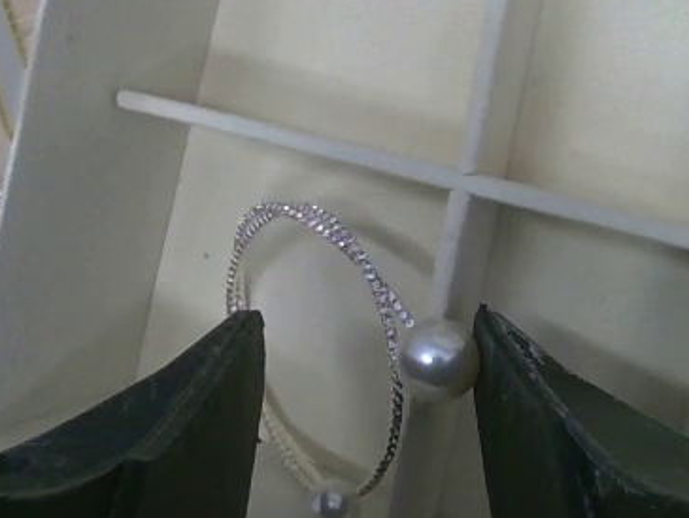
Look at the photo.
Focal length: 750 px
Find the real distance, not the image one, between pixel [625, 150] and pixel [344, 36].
~7.2 centimeters.
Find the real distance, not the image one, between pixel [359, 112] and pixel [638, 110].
~6.5 centimeters.
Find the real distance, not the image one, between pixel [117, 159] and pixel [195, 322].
~5.2 centimeters.
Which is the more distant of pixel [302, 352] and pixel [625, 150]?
Pixel [302, 352].
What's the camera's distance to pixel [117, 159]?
~17.5 centimeters.
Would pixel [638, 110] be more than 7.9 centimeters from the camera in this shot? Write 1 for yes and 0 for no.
1
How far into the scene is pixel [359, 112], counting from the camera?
~18.3 centimeters.
